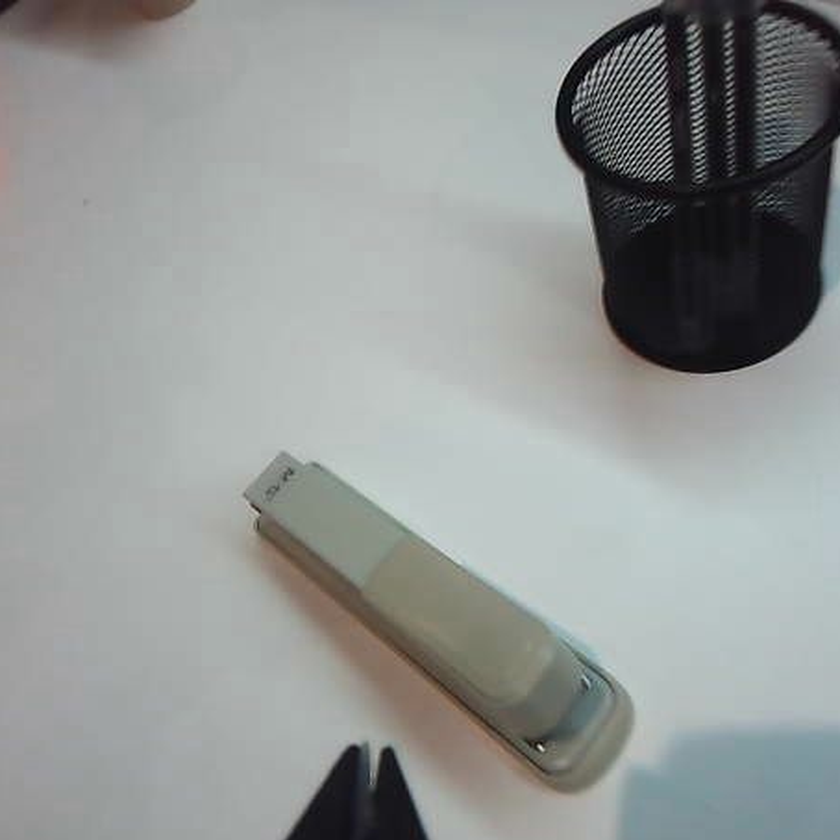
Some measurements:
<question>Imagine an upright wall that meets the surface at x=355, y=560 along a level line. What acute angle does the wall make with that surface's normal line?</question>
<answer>roughly 13 degrees</answer>
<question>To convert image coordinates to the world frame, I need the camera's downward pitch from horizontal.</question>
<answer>roughly 53 degrees</answer>
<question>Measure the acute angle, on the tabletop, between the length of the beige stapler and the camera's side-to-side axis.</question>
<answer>roughly 41 degrees</answer>
